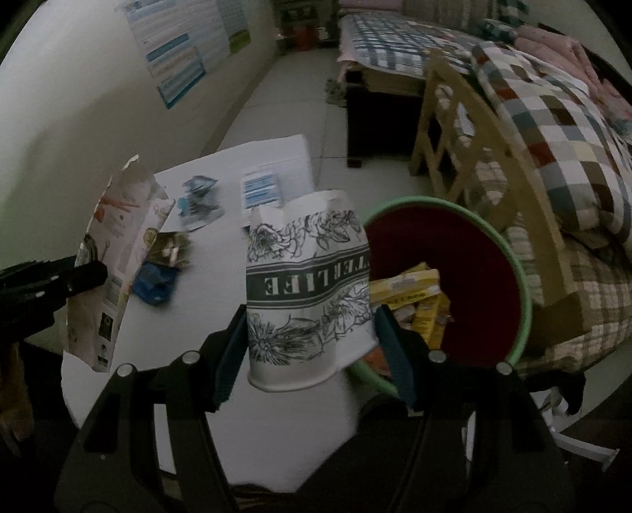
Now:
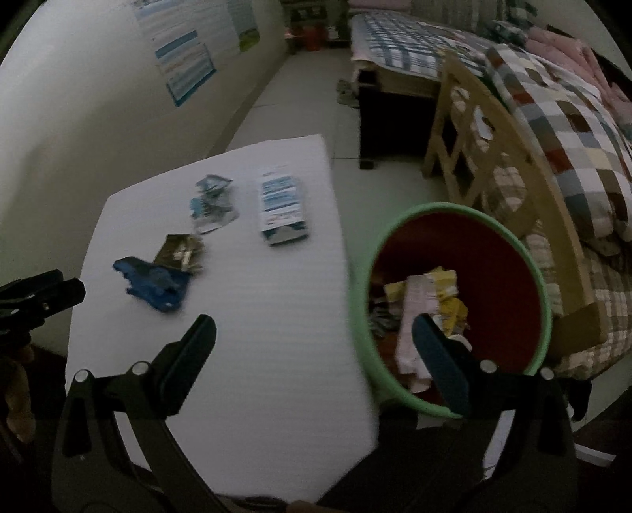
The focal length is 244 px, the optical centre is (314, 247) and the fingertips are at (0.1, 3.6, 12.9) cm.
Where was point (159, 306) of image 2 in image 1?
[149, 300]
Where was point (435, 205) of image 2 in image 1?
[411, 199]
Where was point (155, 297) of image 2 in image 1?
[145, 292]
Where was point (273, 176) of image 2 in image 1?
[256, 175]
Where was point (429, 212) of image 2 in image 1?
[405, 205]
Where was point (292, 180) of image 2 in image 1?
[273, 179]
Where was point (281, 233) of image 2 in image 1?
[262, 229]
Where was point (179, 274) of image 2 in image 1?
[168, 269]
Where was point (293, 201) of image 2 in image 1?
[273, 198]
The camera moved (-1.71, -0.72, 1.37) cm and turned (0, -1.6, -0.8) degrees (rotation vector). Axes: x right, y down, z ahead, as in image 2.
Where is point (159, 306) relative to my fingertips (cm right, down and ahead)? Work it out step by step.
Same point in image 1: (149, 300)
Lens distortion: too large to triangulate
Depth ≈ 25.7 cm
Right of the camera ≈ -19.6 cm
Down from the camera ≈ 7.5 cm
From the fingertips = (right, down, depth) - fingertips = (-19.6, 7.5, 25.7) - (0.1, 3.6, 12.9) = (-19.7, 3.9, 12.8) cm
Between the fingers? no
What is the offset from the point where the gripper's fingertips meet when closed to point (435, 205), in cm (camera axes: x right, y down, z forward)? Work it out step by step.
Same point in image 1: (411, 199)
Lens distortion: too large to triangulate
Depth ≈ 25.7 cm
Right of the camera ≈ 14.1 cm
Down from the camera ≈ -4.9 cm
From the fingertips = (right, down, depth) - fingertips = (14.1, -4.9, 25.7) - (0.1, 3.6, 12.9) = (14.0, -8.5, 12.8) cm
Between the fingers? no
